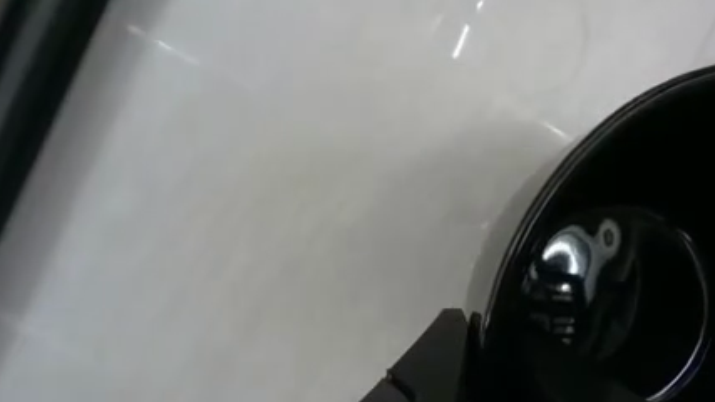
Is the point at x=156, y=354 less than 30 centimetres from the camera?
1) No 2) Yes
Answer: 2
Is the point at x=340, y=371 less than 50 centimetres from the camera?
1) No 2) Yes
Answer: 2
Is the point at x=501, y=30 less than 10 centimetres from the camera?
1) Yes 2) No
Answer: 2
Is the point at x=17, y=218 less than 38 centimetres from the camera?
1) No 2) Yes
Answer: 2
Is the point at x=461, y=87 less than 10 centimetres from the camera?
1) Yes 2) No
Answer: 2
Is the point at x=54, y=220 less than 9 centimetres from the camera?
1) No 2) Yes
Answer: 1
